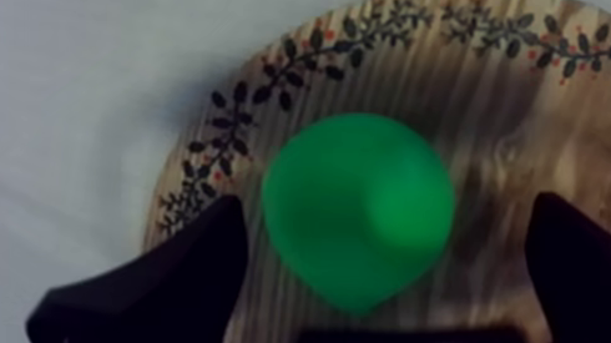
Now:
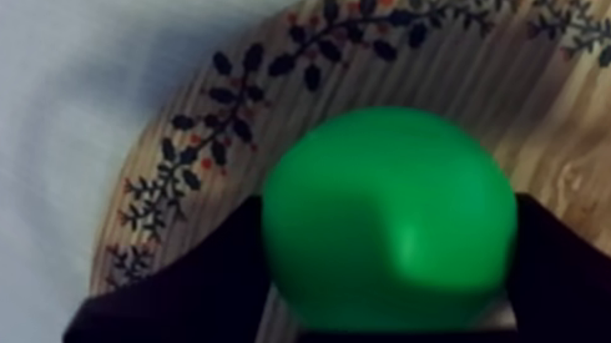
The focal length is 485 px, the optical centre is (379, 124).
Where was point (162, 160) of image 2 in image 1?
[185, 177]
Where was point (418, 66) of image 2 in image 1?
[361, 81]
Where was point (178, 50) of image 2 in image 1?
[187, 95]
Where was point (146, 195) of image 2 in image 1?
[175, 206]
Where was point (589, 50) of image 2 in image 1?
[496, 46]
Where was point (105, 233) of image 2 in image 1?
[147, 241]
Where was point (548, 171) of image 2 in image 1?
[484, 147]
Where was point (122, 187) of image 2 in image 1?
[157, 203]
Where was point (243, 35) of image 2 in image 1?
[230, 76]
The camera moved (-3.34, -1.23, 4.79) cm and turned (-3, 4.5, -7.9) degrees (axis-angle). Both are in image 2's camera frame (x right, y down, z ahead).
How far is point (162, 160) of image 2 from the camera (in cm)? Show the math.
In image 1: (185, 177)
Lens distortion: too large to triangulate
Estimated depth ≈ 15.6 cm
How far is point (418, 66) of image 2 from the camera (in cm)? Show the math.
In image 1: (361, 81)
Lens distortion: small
With the camera's turn undone = (361, 81) rotated by (3, -4.5, 7.9) degrees = (330, 50)
Parallax in x = 330 − 418 = -88 px
Pixels from centre = 330 − 379 = -49 px
Depth = (focal length × move right − pixels from centre × move ahead) ÷ parallax = (485 × (-3.34) − (-49) × 4.79) ÷ (-88) = (-1619.9 − (-234.71)) ÷ (-88) = -1385.19 ÷ (-88) = 15.7 cm
